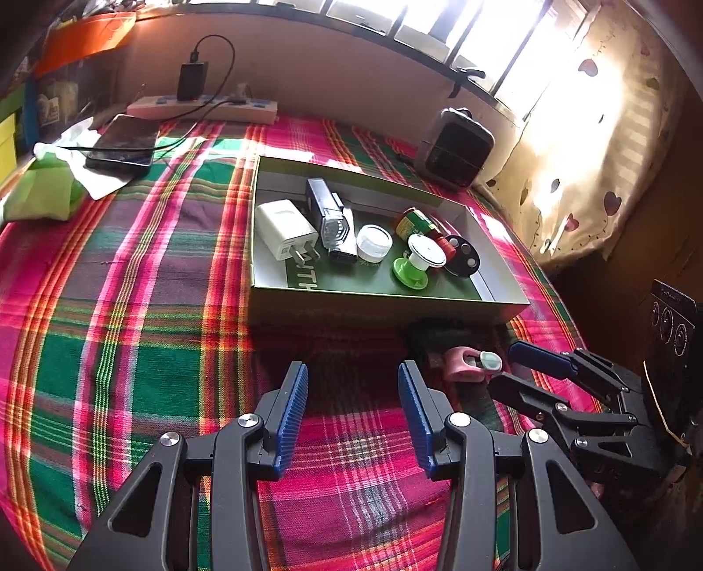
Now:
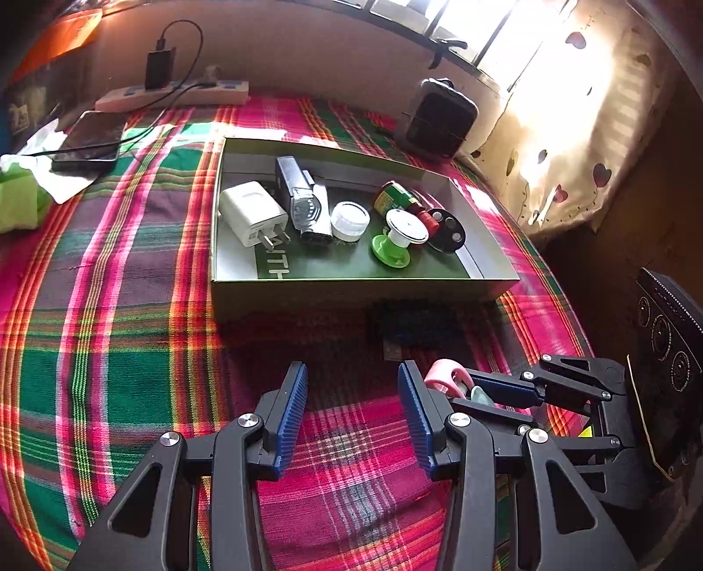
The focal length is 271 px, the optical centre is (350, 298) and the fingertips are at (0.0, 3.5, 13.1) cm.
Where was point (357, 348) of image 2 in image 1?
[378, 361]
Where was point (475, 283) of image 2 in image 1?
[486, 306]
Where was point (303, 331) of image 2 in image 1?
[330, 341]
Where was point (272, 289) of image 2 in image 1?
[302, 299]
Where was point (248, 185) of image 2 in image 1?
[281, 203]
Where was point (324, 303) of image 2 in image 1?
[349, 316]
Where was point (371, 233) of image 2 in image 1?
[393, 255]
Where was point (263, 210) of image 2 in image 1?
[295, 227]
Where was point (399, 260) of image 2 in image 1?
[417, 282]
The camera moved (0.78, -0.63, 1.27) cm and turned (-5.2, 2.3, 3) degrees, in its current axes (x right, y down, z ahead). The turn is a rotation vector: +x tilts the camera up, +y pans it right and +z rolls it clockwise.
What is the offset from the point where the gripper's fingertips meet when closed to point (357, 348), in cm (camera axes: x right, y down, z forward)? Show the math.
In image 1: (378, 361)
Lens distortion: small
With the camera's turn undone = (378, 361) rotated by (5.2, -2.3, -3) degrees = (369, 334)
Shift in y = 334 − 348 = -14 px
Pixels from centre = 334 − 298 = 36 px
Depth = (focal length × move down − pixels from centre × move ahead) ÷ shift = (271 × (-0.63) − 36 × 1.27) ÷ (-14) = (-170.73 − 45.72) ÷ (-14) = -216.45 ÷ (-14) = 15.5 cm
Right of the camera = (x − centre x) × depth ÷ focal length = (357 − 350) × 15.5 ÷ 271 = 0.4 cm
Down from the camera = (y − centre y) × depth ÷ focal length = (348 − 298) × 15.5 ÷ 271 = 2.9 cm
From the fingertips = (right, down, depth) − fingertips = (0.4, 2.9, 15.5) − (0.0, 3.5, 13.1) = (0.4, -0.6, 2.4) cm
Would closing now pinch that exact spot? no
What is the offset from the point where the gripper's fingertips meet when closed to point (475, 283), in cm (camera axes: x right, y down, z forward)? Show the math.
In image 1: (486, 306)
Lens distortion: small
With the camera's turn undone = (486, 306) rotated by (5.2, -2.3, -3) degrees = (473, 275)
Shift in y = 275 − 283 = -8 px, too small to triangulate
Depth ≈ 18.4 cm
Right of the camera ≈ 9.1 cm
Down from the camera ≈ -1.1 cm
From the fingertips = (right, down, depth) − fingertips = (9.1, -1.1, 18.4) − (0.0, 3.5, 13.1) = (9.1, -4.6, 5.3) cm
Would closing now pinch that exact spot? no
